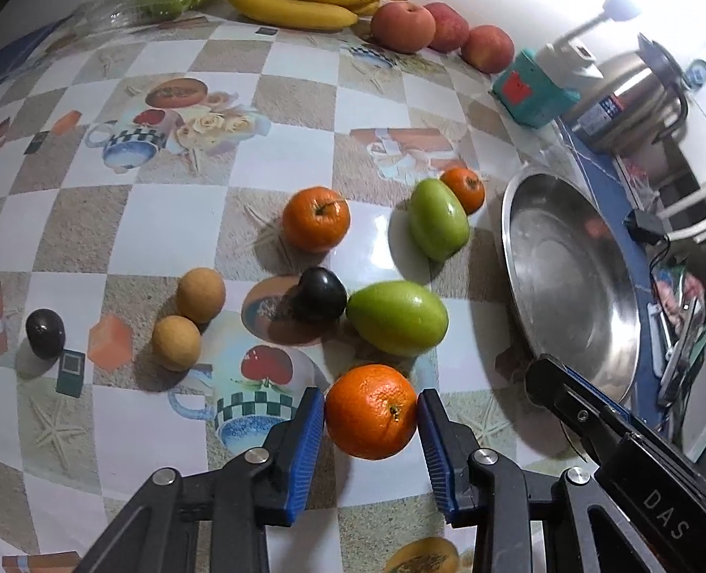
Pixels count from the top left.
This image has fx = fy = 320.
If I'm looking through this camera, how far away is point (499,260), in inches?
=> 9.0 inches
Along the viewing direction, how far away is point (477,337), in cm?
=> 19.8 centimeters
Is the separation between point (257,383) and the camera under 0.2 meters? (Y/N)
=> Y
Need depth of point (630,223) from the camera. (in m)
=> 0.356 meters
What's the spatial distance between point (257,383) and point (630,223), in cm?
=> 55.6 centimeters
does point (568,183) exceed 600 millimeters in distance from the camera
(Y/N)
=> N
